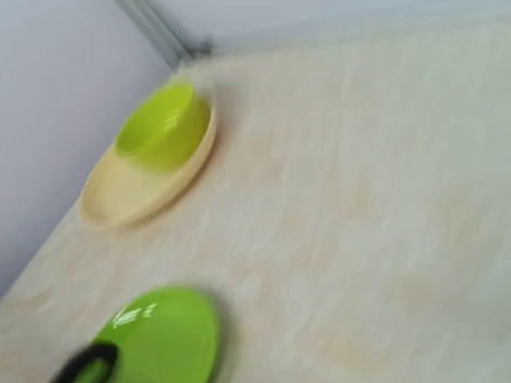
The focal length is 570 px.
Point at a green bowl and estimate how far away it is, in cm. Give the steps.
Position in the image: (156, 146)
Edge pixels: (131, 164), (199, 96)
Size in pixels = sqrt((199 - 131)**2 + (164 - 96)**2) = 96 px
True size ~ 10.3 cm
Depth = focal length * true size / size in pixels = 570 * 10.3 / 96 = 61.2 cm
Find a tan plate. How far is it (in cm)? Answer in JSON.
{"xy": [122, 192], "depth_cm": 68.7}
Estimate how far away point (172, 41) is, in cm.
85.2
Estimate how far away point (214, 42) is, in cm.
80.1
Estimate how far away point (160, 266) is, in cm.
54.9
